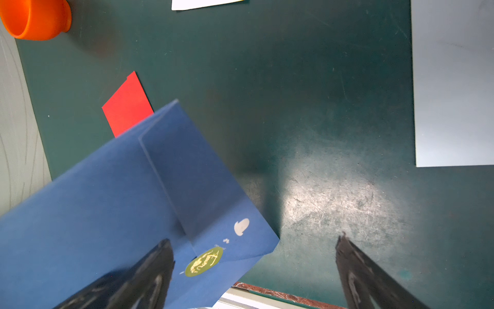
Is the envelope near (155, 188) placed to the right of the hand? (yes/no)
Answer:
No
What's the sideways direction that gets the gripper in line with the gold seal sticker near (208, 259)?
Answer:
Left
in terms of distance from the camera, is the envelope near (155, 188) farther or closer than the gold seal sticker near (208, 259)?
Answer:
Closer
